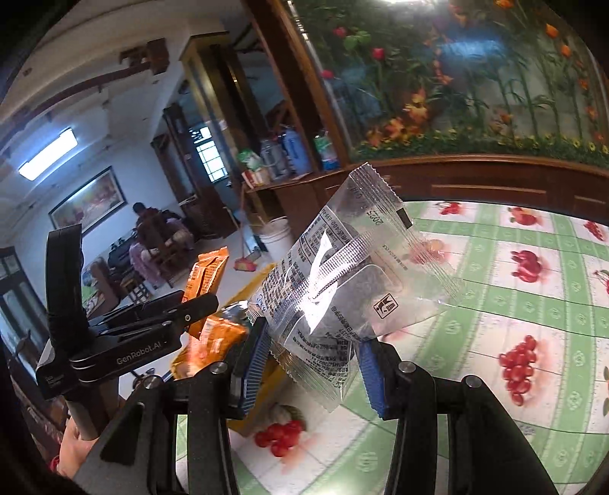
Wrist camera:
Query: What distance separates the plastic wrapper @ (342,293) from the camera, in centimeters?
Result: 9 centimeters
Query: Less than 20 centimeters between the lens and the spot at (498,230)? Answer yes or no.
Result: No
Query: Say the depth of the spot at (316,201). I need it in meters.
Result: 1.55 meters
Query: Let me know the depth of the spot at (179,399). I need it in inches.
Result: 2 inches
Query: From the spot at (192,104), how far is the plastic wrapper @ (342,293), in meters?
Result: 4.11 meters
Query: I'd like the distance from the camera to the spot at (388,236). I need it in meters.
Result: 0.09 meters
